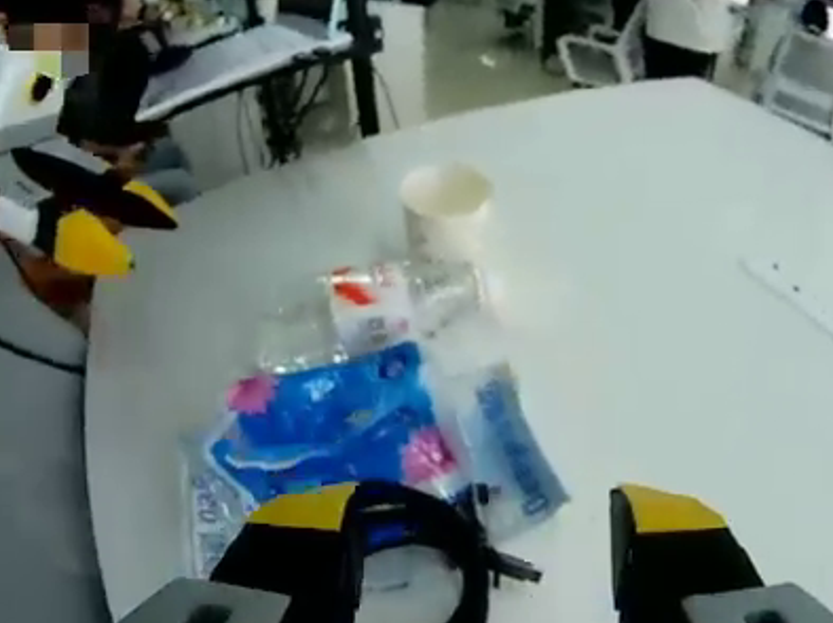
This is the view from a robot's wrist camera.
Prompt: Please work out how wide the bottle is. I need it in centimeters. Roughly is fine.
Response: 5 cm

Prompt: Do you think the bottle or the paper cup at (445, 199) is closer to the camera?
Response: the bottle

